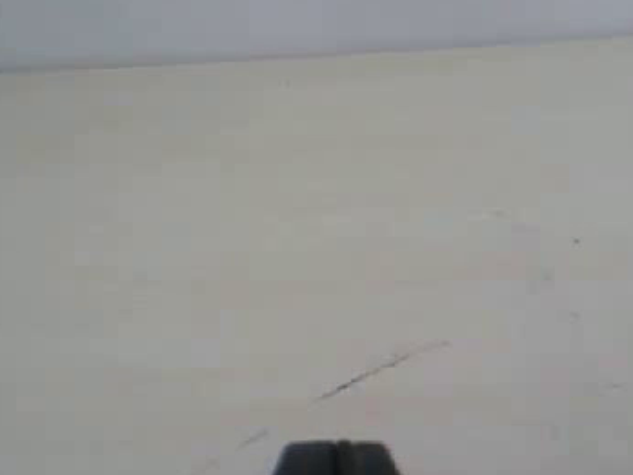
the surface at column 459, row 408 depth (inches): 14
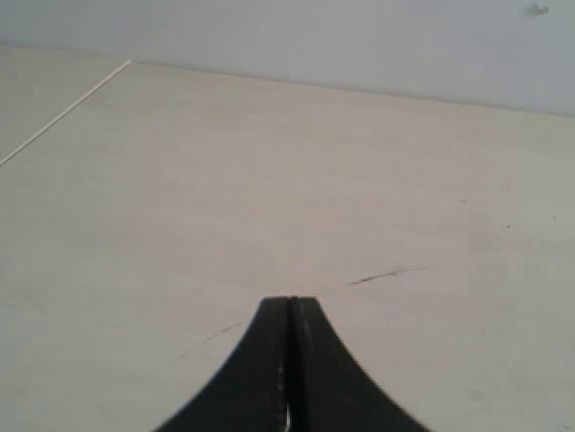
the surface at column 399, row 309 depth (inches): 14
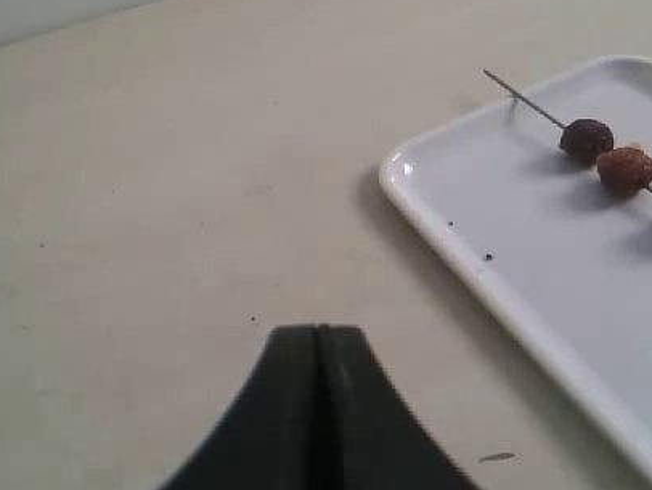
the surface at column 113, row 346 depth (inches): 16
